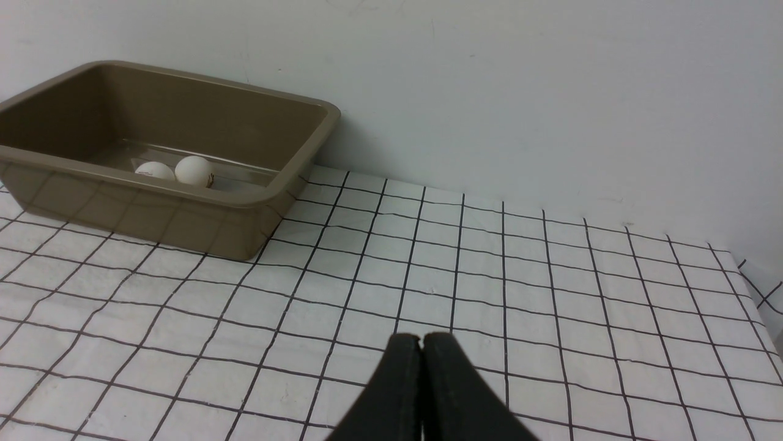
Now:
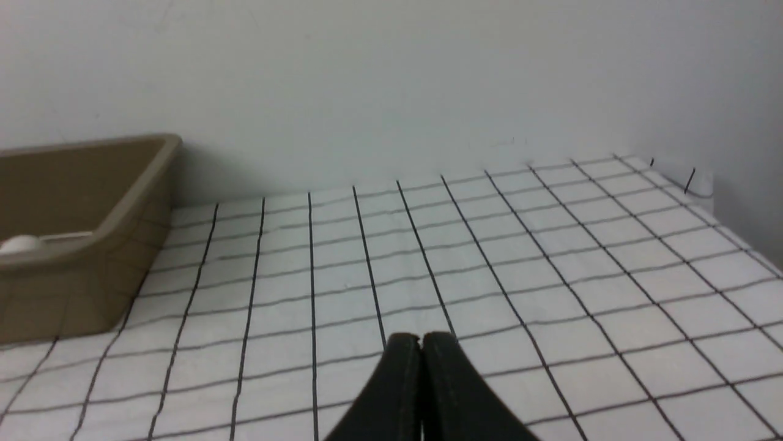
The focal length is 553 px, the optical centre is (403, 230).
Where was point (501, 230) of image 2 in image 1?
[578, 285]
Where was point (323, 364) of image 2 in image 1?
hidden
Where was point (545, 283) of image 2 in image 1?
[598, 351]
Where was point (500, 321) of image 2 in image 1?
[547, 372]
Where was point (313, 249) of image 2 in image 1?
[414, 244]
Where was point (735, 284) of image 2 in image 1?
[761, 415]
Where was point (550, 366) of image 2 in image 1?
[574, 427]
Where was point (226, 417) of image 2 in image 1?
[317, 370]
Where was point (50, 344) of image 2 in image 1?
[201, 257]
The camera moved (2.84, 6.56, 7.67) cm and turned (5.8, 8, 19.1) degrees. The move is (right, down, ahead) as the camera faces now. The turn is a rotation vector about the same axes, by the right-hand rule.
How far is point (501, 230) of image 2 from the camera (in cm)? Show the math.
Match in image 1: (578, 285)
Lens distortion: small
Corrected for the turn = (578, 285) rotated by (-5.8, -8, -19.1) degrees = (516, 292)
Shift in y = 292 − 230 = 62 px
Pixels from centre = 292 − 230 = 62 px
Depth = (focal length × move down − pixels from centre × move ahead) ÷ shift = (553 × 6.56 − 62 × 7.67) ÷ 62 = (3627.68 − 475.54) ÷ 62 = 3152.14 ÷ 62 = 50.8 cm
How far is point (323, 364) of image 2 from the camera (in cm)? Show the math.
Match in image 1: hidden, so can't triangulate
Estimated depth ≈ 37.5 cm
